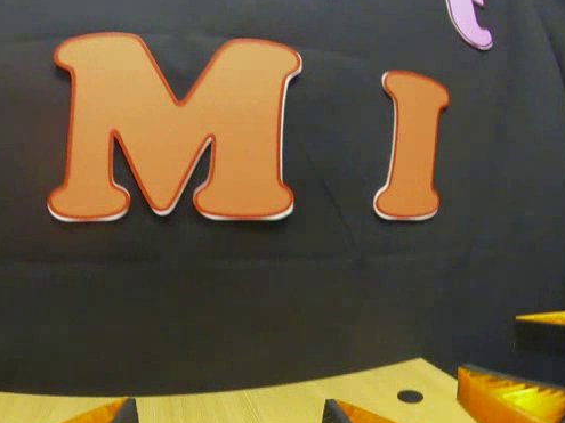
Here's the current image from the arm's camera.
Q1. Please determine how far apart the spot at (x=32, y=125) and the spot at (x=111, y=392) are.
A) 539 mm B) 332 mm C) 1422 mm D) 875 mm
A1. A

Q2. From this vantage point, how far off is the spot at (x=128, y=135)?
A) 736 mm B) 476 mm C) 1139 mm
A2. B

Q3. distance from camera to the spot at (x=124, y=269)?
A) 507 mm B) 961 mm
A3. A

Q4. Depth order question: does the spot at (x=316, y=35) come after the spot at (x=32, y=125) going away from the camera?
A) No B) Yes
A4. B

